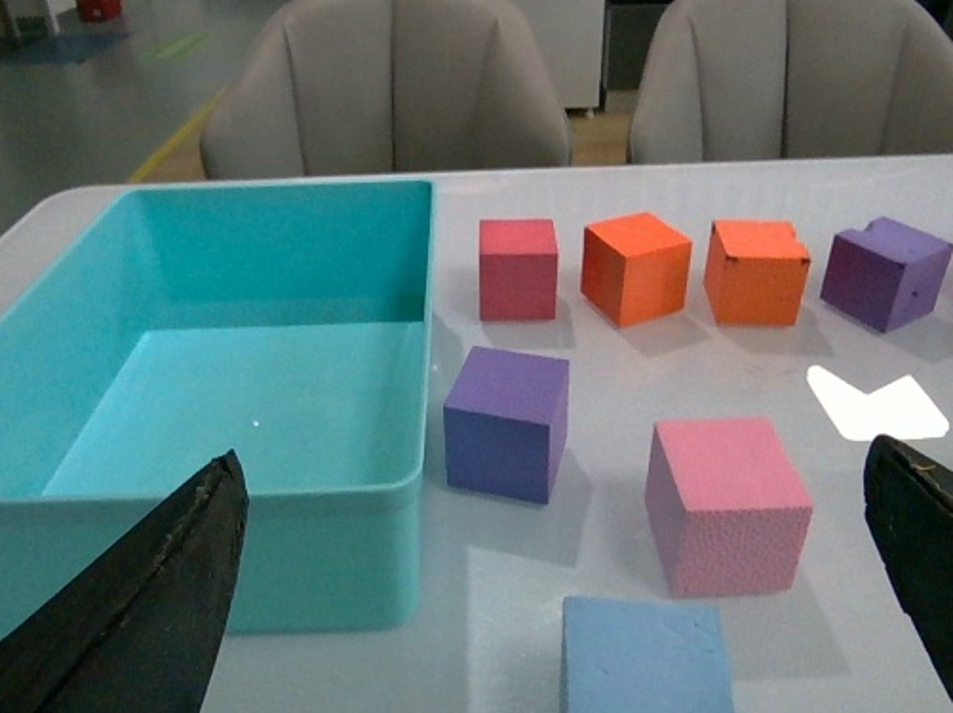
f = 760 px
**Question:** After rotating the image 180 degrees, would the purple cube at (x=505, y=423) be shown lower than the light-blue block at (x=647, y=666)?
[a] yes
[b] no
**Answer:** [a]

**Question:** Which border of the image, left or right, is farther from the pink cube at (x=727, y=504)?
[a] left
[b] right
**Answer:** [a]

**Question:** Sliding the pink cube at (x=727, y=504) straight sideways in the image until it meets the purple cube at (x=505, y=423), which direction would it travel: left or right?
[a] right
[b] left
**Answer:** [b]

